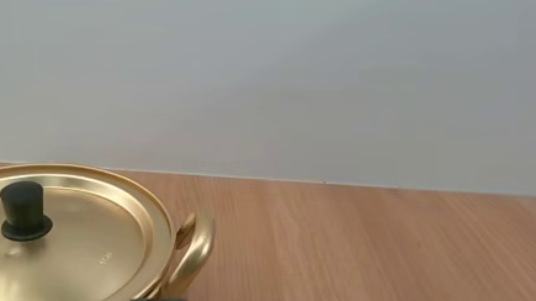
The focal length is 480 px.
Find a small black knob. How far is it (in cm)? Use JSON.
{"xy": [26, 222], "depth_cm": 24.1}
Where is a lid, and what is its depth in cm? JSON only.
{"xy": [16, 257], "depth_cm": 23.3}
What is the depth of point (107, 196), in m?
0.31
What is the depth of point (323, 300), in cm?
34.8
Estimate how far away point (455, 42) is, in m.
0.43
